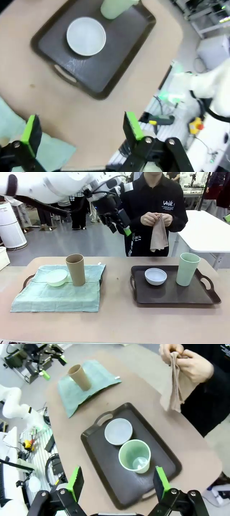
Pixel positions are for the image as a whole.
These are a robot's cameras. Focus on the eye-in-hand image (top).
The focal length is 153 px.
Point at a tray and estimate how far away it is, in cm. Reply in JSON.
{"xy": [125, 50], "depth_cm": 51.3}
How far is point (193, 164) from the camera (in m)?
0.696
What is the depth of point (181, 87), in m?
0.633
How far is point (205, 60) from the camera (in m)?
1.866
